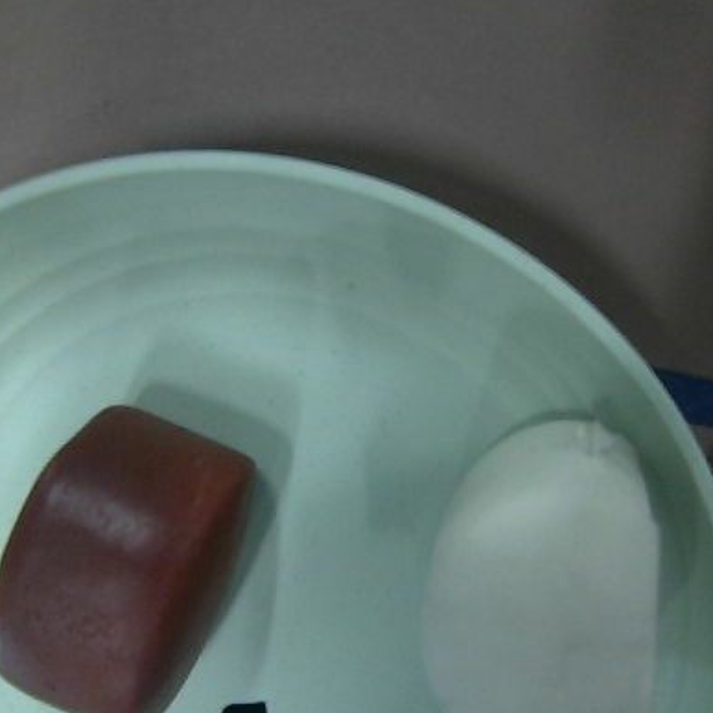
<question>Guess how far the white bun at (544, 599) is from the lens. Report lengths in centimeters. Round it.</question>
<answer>Close to 15 cm.</answer>
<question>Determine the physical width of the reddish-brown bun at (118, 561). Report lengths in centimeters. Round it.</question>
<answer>It measures about 4 cm.</answer>
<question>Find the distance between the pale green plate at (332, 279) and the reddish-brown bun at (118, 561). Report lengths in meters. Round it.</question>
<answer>Roughly 0.07 m in a straight line.</answer>
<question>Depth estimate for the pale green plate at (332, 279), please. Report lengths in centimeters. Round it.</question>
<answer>Around 17 cm.</answer>
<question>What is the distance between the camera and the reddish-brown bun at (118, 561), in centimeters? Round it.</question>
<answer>It's about 15 cm away.</answer>
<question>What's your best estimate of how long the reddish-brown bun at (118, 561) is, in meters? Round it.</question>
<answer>It comes to about 0.06 m.</answer>
